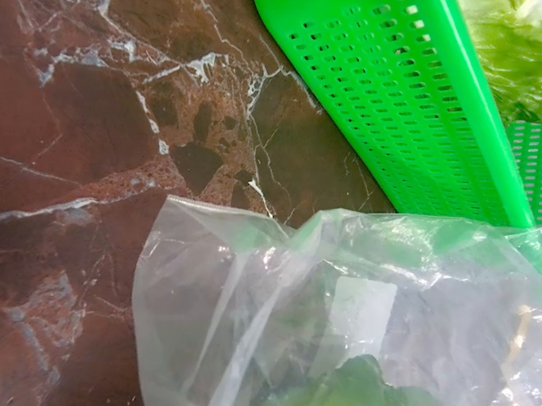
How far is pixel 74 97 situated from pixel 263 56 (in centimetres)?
11.8

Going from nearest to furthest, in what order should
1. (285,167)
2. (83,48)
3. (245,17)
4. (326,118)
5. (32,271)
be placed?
(32,271) < (83,48) < (245,17) < (285,167) < (326,118)

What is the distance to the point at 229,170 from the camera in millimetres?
201

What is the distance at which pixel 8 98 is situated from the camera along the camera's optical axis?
0.120 metres

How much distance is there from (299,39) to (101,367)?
18.1 centimetres

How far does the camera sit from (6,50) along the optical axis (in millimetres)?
121

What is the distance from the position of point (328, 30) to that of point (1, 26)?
0.143 meters

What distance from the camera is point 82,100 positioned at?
14.1 centimetres

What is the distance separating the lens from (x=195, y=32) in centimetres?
18.8

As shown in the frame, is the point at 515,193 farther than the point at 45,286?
Yes

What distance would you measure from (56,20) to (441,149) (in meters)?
0.206

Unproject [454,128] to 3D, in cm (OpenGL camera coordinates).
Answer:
(9.1, 3.4, -22.1)

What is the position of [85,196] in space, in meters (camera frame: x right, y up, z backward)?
(-0.073, 0.002, -0.140)

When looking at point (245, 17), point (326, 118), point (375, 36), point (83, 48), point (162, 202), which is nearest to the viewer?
point (83, 48)

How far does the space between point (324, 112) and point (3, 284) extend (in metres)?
0.217

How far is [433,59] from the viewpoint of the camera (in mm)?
185

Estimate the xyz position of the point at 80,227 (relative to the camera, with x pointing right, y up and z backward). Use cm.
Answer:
(-7.4, -0.9, -13.7)

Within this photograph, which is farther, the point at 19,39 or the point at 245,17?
the point at 245,17

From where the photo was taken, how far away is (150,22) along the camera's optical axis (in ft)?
0.549

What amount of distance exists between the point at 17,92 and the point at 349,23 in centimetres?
14.5

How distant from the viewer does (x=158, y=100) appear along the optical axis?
0.555ft

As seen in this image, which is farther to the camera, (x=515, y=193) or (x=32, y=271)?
(x=515, y=193)

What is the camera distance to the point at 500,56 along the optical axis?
0.982 feet
